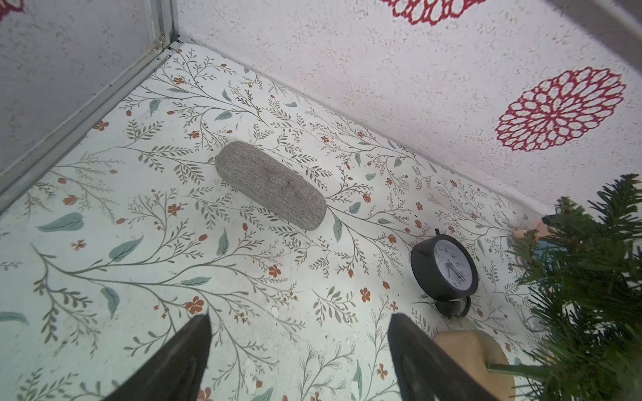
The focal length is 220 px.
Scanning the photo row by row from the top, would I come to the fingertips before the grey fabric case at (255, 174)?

No.

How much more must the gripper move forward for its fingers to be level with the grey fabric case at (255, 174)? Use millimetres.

203 millimetres.

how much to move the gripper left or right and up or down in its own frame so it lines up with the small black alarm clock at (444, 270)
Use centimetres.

19.3 centimetres to the right and 13.5 centimetres down.

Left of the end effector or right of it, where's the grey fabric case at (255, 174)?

Left.

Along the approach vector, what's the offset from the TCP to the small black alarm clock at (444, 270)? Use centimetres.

17.2 centimetres.

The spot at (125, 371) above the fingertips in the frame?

No.

